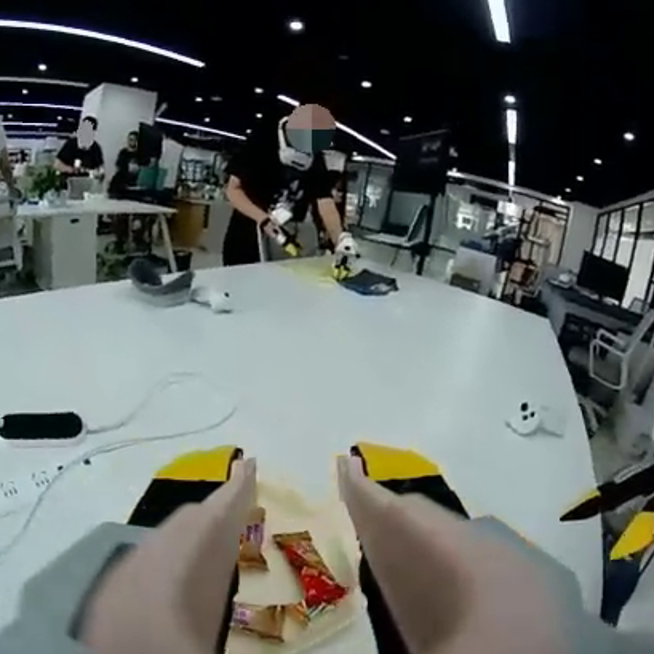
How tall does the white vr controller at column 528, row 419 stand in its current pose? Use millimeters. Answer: 40 millimeters
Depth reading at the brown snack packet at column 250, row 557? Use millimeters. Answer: 219 millimeters
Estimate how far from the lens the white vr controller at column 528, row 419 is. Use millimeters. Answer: 450 millimeters
